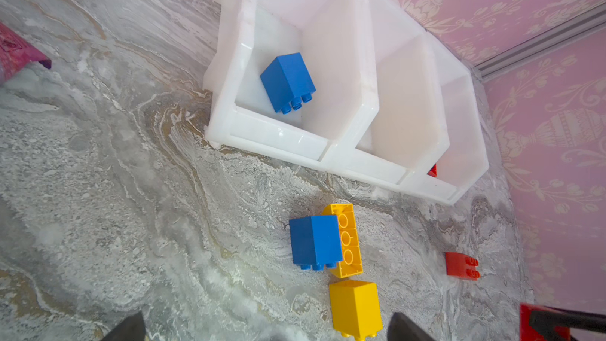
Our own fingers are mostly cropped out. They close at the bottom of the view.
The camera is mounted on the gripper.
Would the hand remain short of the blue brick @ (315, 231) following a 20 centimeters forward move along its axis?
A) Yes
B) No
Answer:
B
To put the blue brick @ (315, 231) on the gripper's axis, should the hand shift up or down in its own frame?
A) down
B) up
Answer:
A
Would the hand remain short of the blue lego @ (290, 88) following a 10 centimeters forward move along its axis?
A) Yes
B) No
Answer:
A
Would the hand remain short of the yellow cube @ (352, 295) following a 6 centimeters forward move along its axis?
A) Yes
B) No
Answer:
A
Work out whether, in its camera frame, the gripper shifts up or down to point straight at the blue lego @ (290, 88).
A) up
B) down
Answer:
A
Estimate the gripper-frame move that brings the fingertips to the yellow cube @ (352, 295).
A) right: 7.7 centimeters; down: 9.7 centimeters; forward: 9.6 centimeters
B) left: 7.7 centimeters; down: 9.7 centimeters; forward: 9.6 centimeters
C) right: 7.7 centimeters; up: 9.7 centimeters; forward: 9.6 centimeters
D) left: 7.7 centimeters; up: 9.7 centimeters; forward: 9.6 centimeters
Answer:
A
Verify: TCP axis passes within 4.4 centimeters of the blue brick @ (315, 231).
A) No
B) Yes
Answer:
A
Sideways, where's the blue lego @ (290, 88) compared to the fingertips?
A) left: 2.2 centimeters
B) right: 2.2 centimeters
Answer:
B
